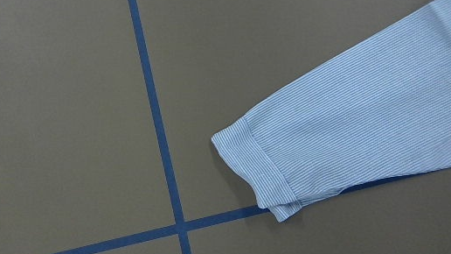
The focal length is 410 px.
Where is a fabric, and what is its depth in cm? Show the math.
Pixel: (385, 109)
Edges: (341, 54), (409, 175)
Size in the image = √((409 - 341)² + (175 - 54)²) = 139 px
Physical size ≈ 14.5 cm
Distance = focal length · physical size / size in the image = 410 · 14.5 / 139 = 42.8 cm
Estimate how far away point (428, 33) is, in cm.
44.9
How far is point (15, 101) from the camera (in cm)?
48.9
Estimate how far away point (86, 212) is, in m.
0.453
